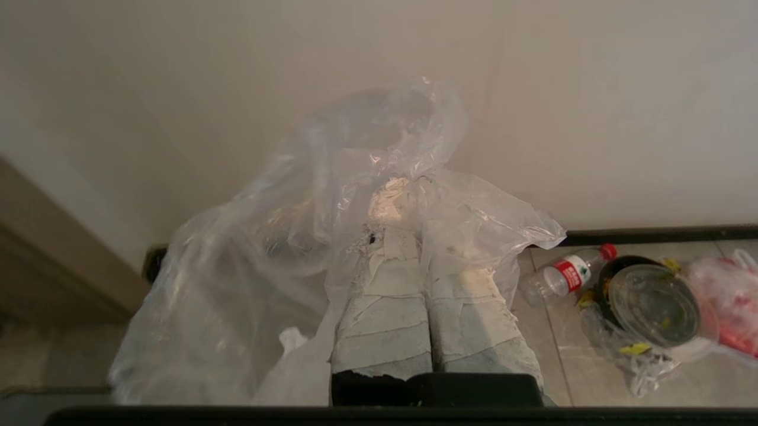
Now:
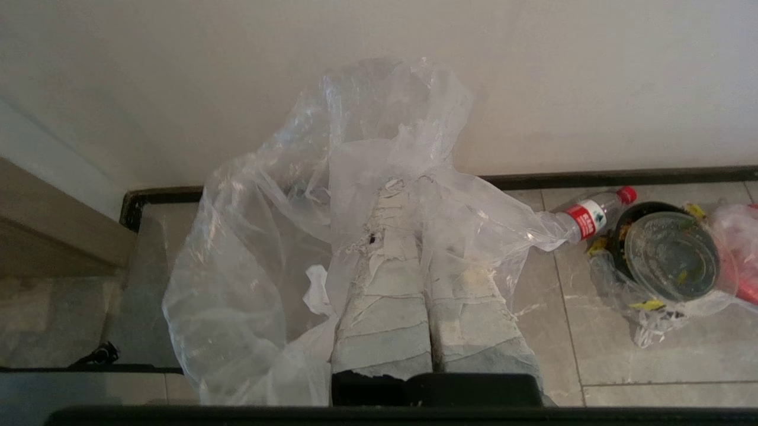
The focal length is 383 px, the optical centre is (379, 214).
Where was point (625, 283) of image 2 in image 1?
[613, 330]
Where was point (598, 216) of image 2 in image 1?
[582, 269]
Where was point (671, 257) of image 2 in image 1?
[653, 305]
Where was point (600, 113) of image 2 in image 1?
[570, 175]
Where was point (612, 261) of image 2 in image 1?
[599, 311]
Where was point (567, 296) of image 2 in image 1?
[561, 346]
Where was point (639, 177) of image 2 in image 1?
[617, 236]
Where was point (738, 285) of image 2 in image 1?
[719, 332]
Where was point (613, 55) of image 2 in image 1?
[572, 125]
